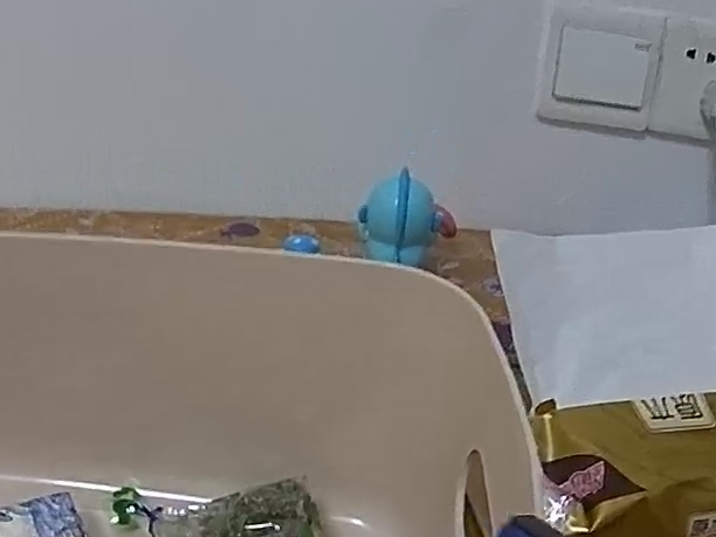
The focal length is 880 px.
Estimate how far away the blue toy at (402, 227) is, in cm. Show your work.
Real size ≈ 4.9 cm
Endpoints: (370, 195), (427, 252)
Apparent size = √((427 − 370)² + (252 − 195)²) = 81 px
Depth = focal length × real size / apparent size = 880 × 4.9 / 81 = 53.2 cm
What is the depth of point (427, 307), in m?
0.30
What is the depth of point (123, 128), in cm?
59.5
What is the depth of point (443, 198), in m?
0.60
